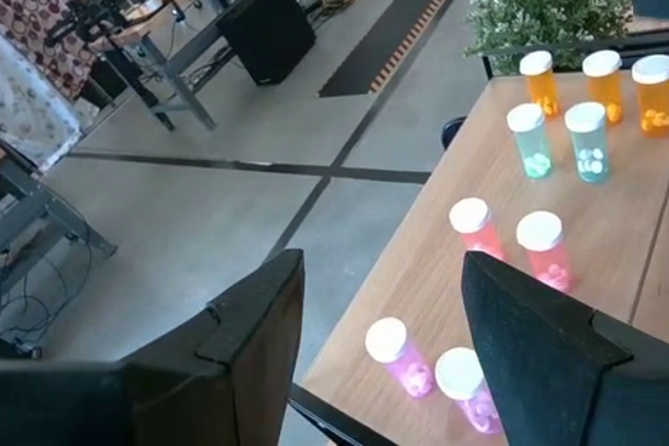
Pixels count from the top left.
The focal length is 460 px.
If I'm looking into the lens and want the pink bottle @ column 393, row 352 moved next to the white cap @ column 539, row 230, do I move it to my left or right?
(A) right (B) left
(B) left
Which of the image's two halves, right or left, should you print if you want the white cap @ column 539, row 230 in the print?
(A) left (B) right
(B) right
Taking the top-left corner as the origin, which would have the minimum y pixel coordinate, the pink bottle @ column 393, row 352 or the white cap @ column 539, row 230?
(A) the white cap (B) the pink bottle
(A) the white cap
